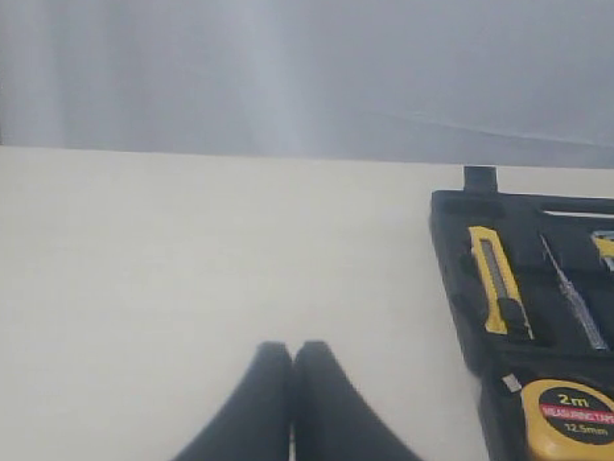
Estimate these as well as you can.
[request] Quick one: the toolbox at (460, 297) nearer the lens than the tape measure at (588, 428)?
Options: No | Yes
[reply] No
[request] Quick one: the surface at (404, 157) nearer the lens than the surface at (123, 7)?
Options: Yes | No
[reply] No
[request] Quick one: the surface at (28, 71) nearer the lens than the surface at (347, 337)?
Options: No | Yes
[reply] No
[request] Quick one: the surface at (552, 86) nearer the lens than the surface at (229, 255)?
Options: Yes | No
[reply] No
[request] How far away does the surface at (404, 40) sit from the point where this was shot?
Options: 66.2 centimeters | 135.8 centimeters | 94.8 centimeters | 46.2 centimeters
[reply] 94.8 centimeters
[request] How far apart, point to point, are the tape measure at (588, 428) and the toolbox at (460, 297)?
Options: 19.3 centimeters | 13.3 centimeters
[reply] 13.3 centimeters
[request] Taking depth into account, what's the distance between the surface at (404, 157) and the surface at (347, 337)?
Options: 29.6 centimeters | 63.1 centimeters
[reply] 63.1 centimeters
